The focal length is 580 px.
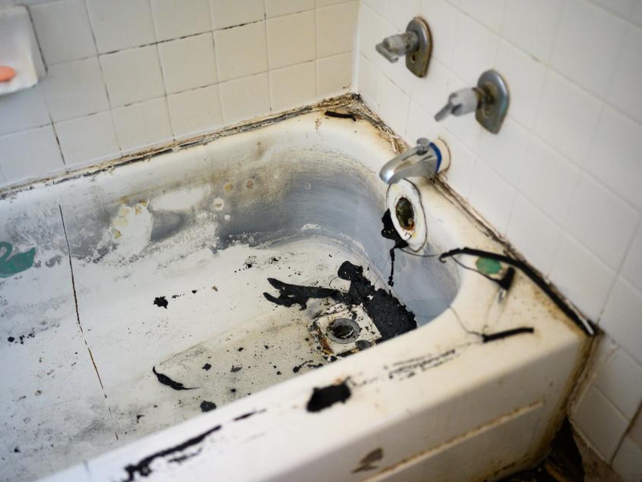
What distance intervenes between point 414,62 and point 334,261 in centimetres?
64

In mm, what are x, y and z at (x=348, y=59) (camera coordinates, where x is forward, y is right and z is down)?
(1615, 77, -509)

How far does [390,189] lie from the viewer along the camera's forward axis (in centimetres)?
144

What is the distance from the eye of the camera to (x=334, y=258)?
173cm

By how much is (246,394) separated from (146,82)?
798 millimetres

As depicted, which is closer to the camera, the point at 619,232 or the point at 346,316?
the point at 619,232

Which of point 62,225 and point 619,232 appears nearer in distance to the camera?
point 619,232

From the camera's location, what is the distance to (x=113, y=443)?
1350 millimetres

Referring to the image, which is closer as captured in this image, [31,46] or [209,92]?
[31,46]

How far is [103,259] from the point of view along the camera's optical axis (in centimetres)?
154

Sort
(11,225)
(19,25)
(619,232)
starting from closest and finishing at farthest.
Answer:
(619,232) → (19,25) → (11,225)

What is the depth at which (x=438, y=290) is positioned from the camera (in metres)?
1.33

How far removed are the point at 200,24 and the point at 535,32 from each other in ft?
2.53

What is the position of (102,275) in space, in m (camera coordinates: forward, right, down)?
(1.55, -0.59, 0.09)

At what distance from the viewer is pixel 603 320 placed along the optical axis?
40.3 inches

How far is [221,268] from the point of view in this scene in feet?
5.52

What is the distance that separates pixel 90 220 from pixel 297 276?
1.92ft

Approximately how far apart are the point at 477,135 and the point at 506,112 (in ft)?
0.37

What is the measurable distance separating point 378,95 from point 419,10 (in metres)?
0.31

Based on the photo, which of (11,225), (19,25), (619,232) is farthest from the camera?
(11,225)

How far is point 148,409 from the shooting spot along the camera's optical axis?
1413 millimetres

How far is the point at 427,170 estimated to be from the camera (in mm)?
1308

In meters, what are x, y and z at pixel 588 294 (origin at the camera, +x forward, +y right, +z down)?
(1.04, 0.48, 0.10)
